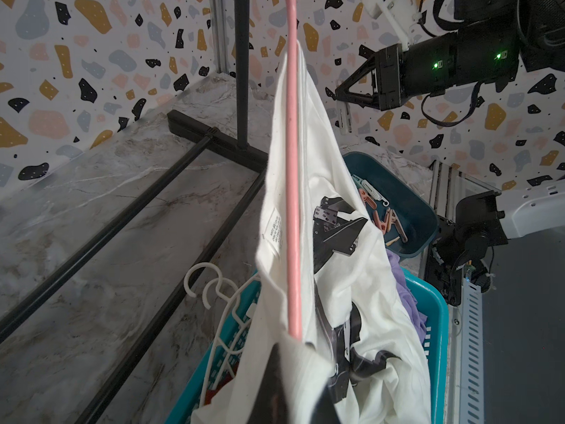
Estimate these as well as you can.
pixel (16, 129) z distance from camera - 0.432 m
pixel (532, 65) z distance from camera - 0.236 m
pixel (135, 318) z distance from camera - 0.361 m
pixel (393, 55) z distance from camera - 0.283 m
pixel (533, 94) z distance from camera - 0.505 m
pixel (340, 209) z distance from camera - 0.229 m
Euclidean distance pixel (227, 42) to pixel (393, 55) - 0.612 m
Euclidean distance pixel (532, 65) to pixel (533, 94) - 0.416 m
